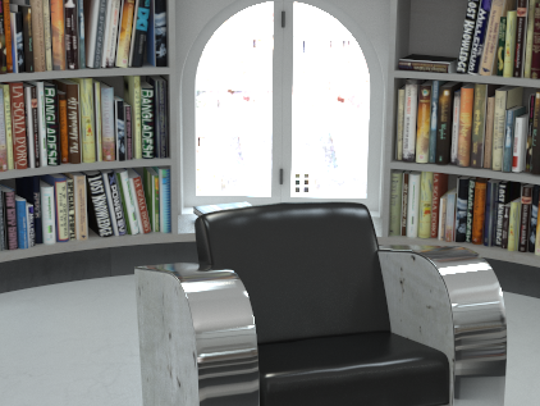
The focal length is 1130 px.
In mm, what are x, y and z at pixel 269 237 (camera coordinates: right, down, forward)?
(-1, 98, 3199)

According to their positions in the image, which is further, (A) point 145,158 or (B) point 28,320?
(A) point 145,158

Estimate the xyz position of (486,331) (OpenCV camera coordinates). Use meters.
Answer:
(0.55, 0.33, 2.86)

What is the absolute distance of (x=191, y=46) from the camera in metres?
5.26

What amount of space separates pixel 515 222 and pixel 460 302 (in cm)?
201

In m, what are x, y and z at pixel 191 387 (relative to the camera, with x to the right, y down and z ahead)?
(-0.19, 0.44, 2.70)

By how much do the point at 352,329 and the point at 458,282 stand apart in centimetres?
43

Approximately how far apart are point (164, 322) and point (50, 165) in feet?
6.55

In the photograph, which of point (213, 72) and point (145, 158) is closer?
point (145, 158)

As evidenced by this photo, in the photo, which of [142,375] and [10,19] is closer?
[142,375]

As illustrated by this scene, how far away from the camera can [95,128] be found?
4.85 meters

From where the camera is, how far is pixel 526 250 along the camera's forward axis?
4780 millimetres

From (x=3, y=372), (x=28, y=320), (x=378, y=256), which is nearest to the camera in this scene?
(x=378, y=256)

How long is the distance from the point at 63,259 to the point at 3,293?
0.30 metres

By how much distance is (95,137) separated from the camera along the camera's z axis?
4.86m

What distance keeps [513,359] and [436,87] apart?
1306 mm

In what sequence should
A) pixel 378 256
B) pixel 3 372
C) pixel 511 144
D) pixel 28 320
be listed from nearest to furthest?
pixel 378 256 < pixel 3 372 < pixel 28 320 < pixel 511 144

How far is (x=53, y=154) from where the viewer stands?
4.76 metres

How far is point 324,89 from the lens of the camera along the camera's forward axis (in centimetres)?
3087

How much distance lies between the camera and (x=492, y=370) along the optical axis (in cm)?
288

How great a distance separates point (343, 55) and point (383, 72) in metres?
26.0

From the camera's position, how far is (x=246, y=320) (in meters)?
2.68

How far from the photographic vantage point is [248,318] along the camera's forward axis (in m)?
2.68
